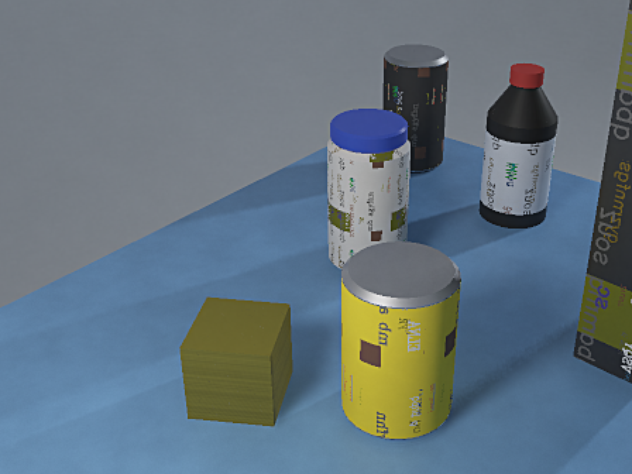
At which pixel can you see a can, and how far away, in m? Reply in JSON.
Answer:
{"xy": [398, 339], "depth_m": 0.502}

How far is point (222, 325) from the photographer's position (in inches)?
22.18

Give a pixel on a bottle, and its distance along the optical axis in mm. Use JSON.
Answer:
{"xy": [518, 151], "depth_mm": 745}

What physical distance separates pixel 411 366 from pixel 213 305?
149mm

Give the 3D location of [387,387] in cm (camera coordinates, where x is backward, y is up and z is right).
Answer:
(-52.1, -9.2, 4.4)

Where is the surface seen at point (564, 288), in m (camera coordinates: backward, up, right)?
(-0.694, -0.043, 0.208)

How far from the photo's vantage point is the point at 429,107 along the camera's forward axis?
2.795 ft

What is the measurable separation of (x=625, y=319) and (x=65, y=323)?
415mm

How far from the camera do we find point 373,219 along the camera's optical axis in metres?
0.683

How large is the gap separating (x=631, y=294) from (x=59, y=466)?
38.3cm

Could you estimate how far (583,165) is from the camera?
8.680ft

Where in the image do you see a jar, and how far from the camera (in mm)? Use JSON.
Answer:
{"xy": [367, 181], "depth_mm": 666}

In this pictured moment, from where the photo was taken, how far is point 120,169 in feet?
8.740

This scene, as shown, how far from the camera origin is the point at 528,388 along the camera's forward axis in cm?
58.6

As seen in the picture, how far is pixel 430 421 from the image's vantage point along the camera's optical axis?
1.773 feet

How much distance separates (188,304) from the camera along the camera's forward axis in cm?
68.9
